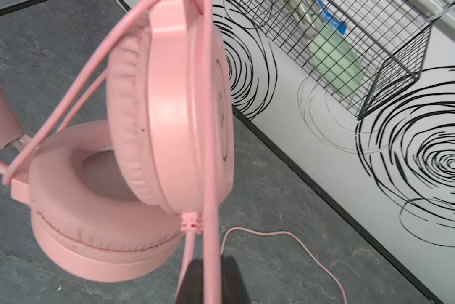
Sliding a ruler held flat across the picture from its bottom edge upward, which of the earcup seen at x=108, y=236 or the headphones seen at x=164, y=133 does the ruler reach first? The earcup.
Pushing it toward the image centre, which direction does the earcup seen at x=108, y=236 go: right or left? Right.
If you cut the photo in half but wanted to keep the earcup seen at x=108, y=236, which half would you throw away, right or left? Right.
